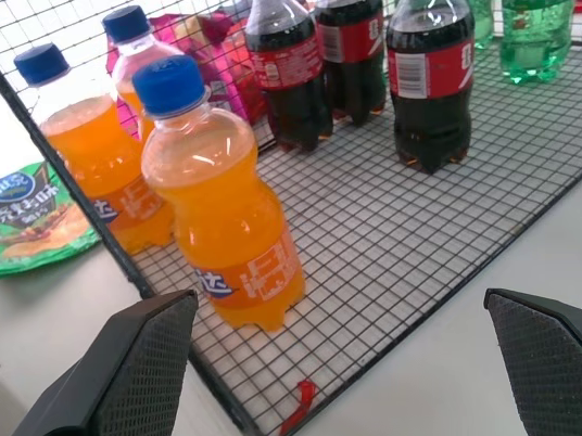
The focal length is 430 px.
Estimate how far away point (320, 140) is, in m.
0.417
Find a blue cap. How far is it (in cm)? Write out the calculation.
Location: (169, 87)
Edges: (138, 96), (200, 76)
Size in pixels = √((200 − 138)² + (96 − 76)²) = 65 px
Actual size ≈ 2.7 cm
Depth = focal length × actual size / size in pixels = 430 × 2.7 / 65 = 17.9 cm
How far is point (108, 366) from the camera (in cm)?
6.7
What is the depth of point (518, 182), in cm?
31.1
